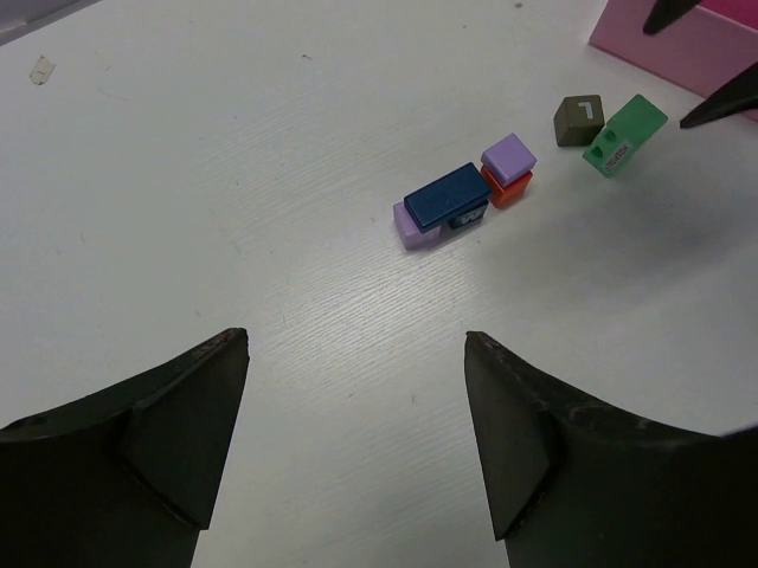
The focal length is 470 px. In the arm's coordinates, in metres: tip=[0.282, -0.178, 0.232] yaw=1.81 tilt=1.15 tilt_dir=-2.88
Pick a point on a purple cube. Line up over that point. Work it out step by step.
Purple cube: at (509, 159)
Where the gripper would land: (375, 385)
Offset right in the image ≈ 0.103 m
Offset up in the image ≈ 0.164 m
Image right, in the arm's axes = (cos(yaw), sin(yaw)) = (cos(1.81), sin(1.81)) = (-0.237, 0.972)
Image up, in the arm's axes = (-sin(yaw), cos(yaw)) = (-0.972, -0.237)
Move = offset right × image right + offset up × image up = 0.103 × (-0.237, 0.972) + 0.164 × (-0.972, -0.237) = (-0.184, 0.061) m
Target = tip + move = (0.282, -0.178) + (-0.184, 0.061) = (0.098, -0.117) m
Distance to move = √((-0.184)² + 0.061²) = 0.194 m
Lined up before moving (within 0.02 m)? 0.194 ≥ 0.02, so no
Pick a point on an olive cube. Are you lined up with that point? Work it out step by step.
Olive cube: at (580, 121)
Where the gripper would land: (375, 385)
Offset right in the image ≈ 0.166 m
Offset up in the image ≈ 0.205 m
Image right, in the arm's axes = (cos(yaw), sin(yaw)) = (cos(1.81), sin(1.81)) = (-0.237, 0.972)
Image up, in the arm's axes = (-sin(yaw), cos(yaw)) = (-0.972, -0.237)
Move = offset right × image right + offset up × image up = 0.166 × (-0.237, 0.972) + 0.205 × (-0.972, -0.237) = (-0.239, 0.113) m
Target = tip + move = (0.282, -0.178) + (-0.239, 0.113) = (0.043, -0.065) m
Distance to move = √((-0.239)² + 0.113²) = 0.264 m
Lined up (within 0.02 m)? 0.264 ≥ 0.02, so no
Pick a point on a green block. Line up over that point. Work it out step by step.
Green block: at (637, 121)
Where the gripper would land: (375, 385)
Offset right in the image ≈ 0.193 m
Offset up in the image ≈ 0.184 m
Image right, in the arm's axes = (cos(yaw), sin(yaw)) = (cos(1.81), sin(1.81)) = (-0.237, 0.972)
Image up, in the arm's axes = (-sin(yaw), cos(yaw)) = (-0.972, -0.237)
Move = offset right × image right + offset up × image up = 0.193 × (-0.237, 0.972) + 0.184 × (-0.972, -0.237) = (-0.225, 0.144) m
Target = tip + move = (0.282, -0.178) + (-0.225, 0.144) = (0.057, -0.034) m
Distance to move = √((-0.225)² + 0.144²) = 0.267 m
Lined up before moving (within 0.02 m)? 0.267 ≥ 0.02, so no
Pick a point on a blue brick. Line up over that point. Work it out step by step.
Blue brick: at (451, 195)
Where the gripper would land: (375, 385)
Offset right in the image ≈ 0.058 m
Offset up in the image ≈ 0.136 m
Image right, in the arm's axes = (cos(yaw), sin(yaw)) = (cos(1.81), sin(1.81)) = (-0.237, 0.972)
Image up, in the arm's axes = (-sin(yaw), cos(yaw)) = (-0.972, -0.237)
Move = offset right × image right + offset up × image up = 0.058 × (-0.237, 0.972) + 0.136 × (-0.972, -0.237) = (-0.146, 0.024) m
Target = tip + move = (0.282, -0.178) + (-0.146, 0.024) = (0.136, -0.154) m
Distance to move = √((-0.146)² + 0.024²) = 0.148 m
Lined up before moving (within 0.02 m)? 0.148 ≥ 0.02, so no
